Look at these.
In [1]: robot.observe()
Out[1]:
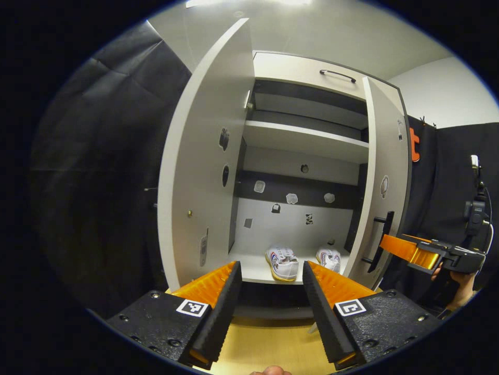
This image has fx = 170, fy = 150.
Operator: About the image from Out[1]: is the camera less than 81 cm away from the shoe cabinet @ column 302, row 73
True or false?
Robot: true
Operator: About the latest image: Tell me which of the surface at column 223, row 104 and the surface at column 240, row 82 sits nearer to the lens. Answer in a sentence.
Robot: The surface at column 223, row 104 is closer to the camera.
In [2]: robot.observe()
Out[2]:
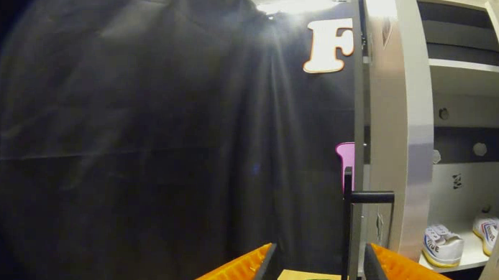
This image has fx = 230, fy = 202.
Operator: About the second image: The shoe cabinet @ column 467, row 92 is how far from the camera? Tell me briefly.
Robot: Roughly 39.1 cm from the viewpoint.
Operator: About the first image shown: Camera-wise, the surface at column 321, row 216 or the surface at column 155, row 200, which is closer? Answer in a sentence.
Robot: The surface at column 321, row 216 is nearer.
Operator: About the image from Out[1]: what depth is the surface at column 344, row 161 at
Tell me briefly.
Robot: Close to 62.2 cm.
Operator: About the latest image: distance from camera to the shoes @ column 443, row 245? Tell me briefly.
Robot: Maybe 27.1 cm.
